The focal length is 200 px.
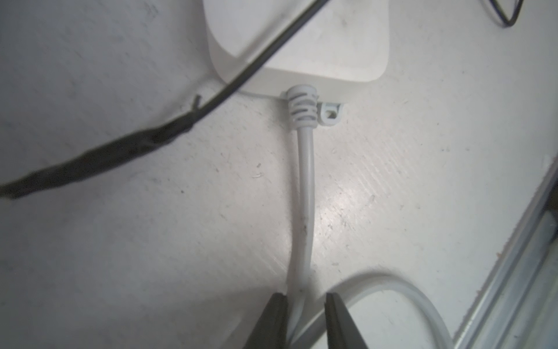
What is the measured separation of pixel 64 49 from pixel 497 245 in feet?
0.913

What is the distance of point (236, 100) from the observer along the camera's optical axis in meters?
0.093

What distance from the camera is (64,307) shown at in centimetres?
7.5

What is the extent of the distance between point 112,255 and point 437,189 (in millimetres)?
184

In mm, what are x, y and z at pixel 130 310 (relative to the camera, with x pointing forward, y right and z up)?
(81, -66, -51)

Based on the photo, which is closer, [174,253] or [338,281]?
[174,253]

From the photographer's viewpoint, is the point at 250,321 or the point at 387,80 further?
the point at 387,80

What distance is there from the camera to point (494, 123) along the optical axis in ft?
0.496

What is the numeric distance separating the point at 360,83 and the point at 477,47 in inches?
5.48

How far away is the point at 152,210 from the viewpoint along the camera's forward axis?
8.4 centimetres

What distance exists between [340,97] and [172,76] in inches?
3.00

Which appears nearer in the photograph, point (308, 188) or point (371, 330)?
point (308, 188)

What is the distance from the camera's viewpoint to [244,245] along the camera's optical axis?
0.310ft

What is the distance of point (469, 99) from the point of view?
143 mm

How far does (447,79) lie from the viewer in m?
0.136

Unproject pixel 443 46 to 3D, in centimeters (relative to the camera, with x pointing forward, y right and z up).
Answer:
(13.5, 10.7, 8.7)

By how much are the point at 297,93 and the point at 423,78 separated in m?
0.102

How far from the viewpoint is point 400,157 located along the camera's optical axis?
0.408ft

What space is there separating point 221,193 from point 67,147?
60 millimetres

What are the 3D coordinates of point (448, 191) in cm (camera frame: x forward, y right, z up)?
(13.7, 11.3, -0.7)

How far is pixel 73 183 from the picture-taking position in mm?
75
